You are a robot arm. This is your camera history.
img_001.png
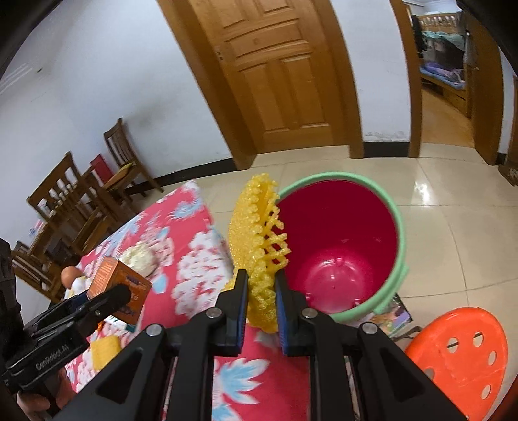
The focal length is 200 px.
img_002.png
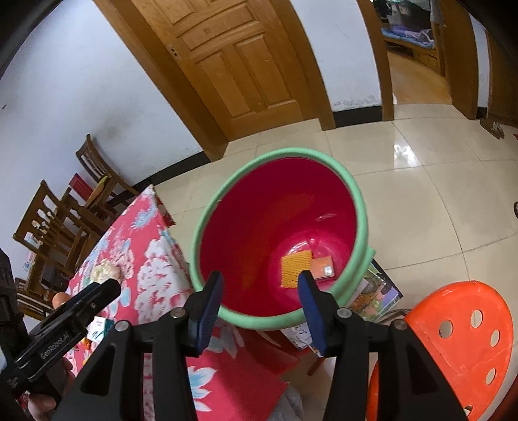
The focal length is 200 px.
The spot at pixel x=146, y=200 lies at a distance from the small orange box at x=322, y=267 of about 41.6 cm.
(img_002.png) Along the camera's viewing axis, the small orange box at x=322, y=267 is 37.9 cm out.
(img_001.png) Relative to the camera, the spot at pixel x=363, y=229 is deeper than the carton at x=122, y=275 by 22.7 cm.
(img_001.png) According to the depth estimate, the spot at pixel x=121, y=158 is 161.9 cm from the camera.
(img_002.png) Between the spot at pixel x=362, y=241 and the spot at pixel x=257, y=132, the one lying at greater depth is the spot at pixel x=257, y=132.
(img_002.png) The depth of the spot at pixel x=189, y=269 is 28.4 cm.
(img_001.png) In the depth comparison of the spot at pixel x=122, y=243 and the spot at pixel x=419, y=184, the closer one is the spot at pixel x=122, y=243.
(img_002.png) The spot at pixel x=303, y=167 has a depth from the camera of 28.4 cm.
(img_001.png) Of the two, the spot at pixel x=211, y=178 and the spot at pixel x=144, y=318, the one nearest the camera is the spot at pixel x=144, y=318.
